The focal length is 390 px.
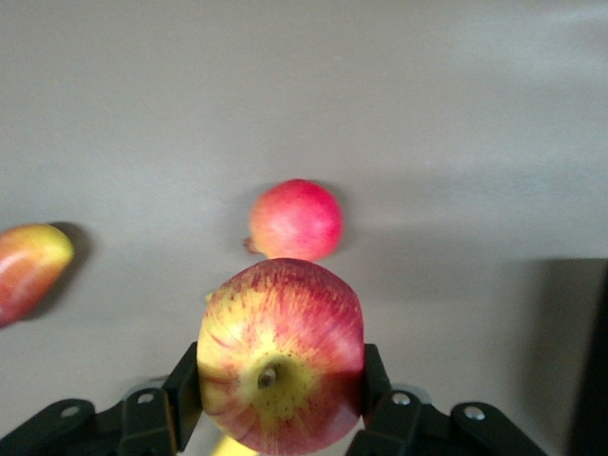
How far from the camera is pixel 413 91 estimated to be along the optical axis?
35.7cm

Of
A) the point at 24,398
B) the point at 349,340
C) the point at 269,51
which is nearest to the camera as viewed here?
the point at 349,340

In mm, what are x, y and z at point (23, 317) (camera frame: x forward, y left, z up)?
(345, 254, -81)

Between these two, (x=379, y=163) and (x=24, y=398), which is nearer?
(x=379, y=163)

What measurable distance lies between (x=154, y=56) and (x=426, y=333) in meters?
0.371

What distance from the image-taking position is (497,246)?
36.7cm

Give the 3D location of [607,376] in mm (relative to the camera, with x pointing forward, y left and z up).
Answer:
(374, -300, -147)

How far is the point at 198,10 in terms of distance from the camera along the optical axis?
0.354m

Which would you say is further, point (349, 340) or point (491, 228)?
point (491, 228)

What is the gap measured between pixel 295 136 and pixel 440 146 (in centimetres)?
13.7

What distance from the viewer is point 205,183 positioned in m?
0.367

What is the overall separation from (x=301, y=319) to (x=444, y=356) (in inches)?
11.83

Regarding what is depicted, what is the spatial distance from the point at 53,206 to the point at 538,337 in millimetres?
490

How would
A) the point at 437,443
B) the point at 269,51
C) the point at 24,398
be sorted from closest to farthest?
the point at 437,443 < the point at 269,51 < the point at 24,398

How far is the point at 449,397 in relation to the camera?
0.379 m

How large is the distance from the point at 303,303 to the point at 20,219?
36.7cm

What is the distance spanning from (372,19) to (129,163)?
266 mm

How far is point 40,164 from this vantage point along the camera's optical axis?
367 mm

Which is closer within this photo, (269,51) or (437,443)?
(437,443)

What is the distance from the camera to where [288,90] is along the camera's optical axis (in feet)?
1.176

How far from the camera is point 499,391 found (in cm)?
37.8

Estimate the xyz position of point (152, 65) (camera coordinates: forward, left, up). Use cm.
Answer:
(35.9, 14.2, 15.2)

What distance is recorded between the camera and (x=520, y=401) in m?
0.379
